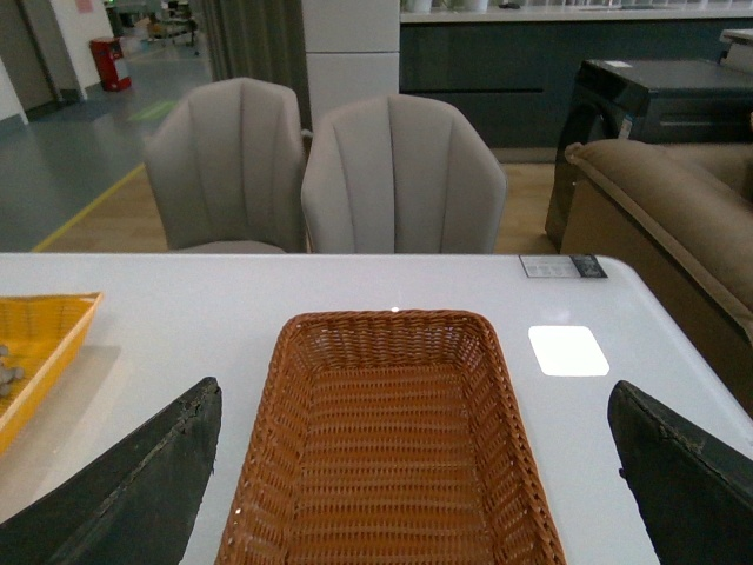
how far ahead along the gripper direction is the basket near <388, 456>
247 millimeters
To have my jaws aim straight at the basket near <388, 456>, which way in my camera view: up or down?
down
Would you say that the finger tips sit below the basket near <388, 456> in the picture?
no
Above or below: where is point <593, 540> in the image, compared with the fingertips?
below
